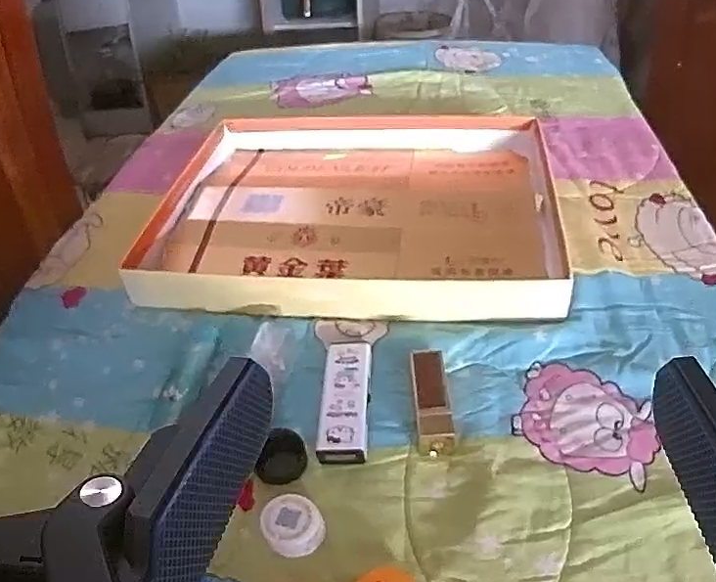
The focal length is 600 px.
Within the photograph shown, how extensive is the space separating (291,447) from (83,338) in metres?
0.18

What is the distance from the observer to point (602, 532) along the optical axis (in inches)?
10.02

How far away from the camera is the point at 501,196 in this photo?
18.20 inches

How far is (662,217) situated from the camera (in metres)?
0.43

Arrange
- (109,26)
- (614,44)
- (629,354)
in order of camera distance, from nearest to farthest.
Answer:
(629,354)
(614,44)
(109,26)

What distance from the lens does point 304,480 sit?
30.1 cm

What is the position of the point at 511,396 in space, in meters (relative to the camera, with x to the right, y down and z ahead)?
(0.083, 0.060, 0.325)

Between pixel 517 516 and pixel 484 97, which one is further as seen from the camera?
pixel 484 97

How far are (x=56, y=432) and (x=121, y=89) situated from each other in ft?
6.89

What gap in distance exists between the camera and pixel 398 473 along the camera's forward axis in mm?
298

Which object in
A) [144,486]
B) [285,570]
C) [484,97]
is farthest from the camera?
[484,97]

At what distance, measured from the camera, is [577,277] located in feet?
1.29

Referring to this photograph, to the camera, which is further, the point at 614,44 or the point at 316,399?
the point at 614,44

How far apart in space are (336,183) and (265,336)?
0.581 ft

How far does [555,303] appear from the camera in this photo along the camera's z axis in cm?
35.5

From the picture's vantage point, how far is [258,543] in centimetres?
27.6

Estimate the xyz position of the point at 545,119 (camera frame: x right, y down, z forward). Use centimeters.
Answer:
(19.1, -17.5, 58.1)

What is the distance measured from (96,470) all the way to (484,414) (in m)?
0.22

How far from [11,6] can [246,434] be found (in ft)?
1.48

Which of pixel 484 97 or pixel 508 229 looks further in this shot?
pixel 484 97

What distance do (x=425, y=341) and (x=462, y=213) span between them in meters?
0.13

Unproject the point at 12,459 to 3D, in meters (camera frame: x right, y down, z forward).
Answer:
(-0.213, 0.107, 0.315)

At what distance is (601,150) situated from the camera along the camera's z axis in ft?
1.72
